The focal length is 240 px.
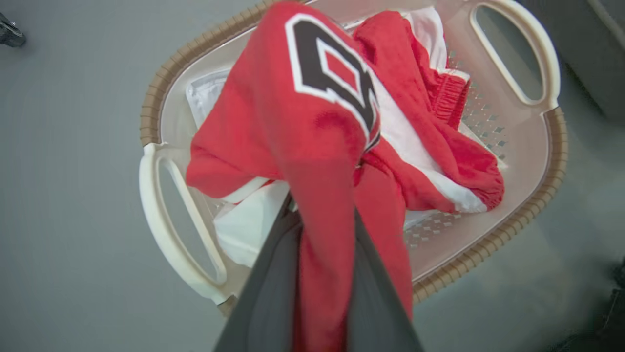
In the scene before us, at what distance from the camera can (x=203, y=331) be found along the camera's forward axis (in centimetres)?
29.9

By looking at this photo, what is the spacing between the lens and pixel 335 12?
214 mm

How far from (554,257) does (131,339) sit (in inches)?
23.34

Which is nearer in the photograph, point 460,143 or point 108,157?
point 460,143

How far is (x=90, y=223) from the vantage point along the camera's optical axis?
1.010ft

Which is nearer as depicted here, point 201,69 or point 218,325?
point 201,69

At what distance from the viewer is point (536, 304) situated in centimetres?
31.8

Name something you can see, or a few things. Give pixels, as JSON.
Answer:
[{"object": "red jersey", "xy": [273, 112]}]

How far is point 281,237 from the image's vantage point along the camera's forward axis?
75 mm

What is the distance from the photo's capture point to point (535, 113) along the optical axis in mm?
196

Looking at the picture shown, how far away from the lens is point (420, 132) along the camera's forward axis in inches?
7.24

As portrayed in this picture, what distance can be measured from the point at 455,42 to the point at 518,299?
35.3cm

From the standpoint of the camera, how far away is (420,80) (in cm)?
19.7

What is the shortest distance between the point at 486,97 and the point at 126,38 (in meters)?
0.475

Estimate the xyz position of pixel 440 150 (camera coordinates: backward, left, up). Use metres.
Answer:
(-0.181, -0.097, 0.013)

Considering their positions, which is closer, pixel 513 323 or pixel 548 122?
pixel 548 122

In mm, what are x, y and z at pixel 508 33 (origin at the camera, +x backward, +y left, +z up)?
(-363, -308, 211)

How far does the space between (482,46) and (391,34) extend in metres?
0.090
